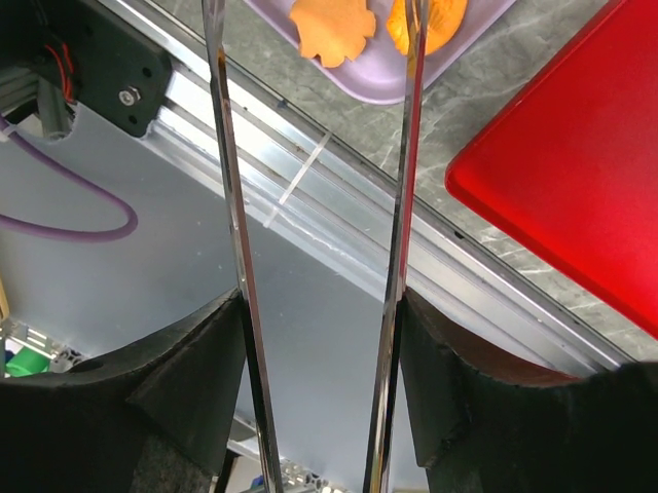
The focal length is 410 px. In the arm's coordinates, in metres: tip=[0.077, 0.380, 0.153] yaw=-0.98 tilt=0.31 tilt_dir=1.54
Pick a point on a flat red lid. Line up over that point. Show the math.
Flat red lid: at (565, 175)
Spot straight below the gripper: (385, 135)
Error right in the image ≈ 0.108 m
Error up in the image ≈ -0.013 m
Image right, in the arm's axes = (cos(yaw), sin(yaw)) = (cos(-0.98), sin(-0.98)) = (0.557, -0.830)
Image up, in the arm's axes = (-sin(yaw), cos(yaw)) = (0.830, 0.557)
Move = error right × image right + error up × image up = 0.108 × (0.557, -0.830) + (-0.013) × (0.830, 0.557) = (0.049, -0.097) m
Goal = tip + move = (0.077, 0.380) + (0.049, -0.097) = (0.126, 0.283) m
Length of the move = √(0.049² + (-0.097)²) = 0.109 m
Lined up before the move (within 0.02 m)? 0.109 ≥ 0.02, so no
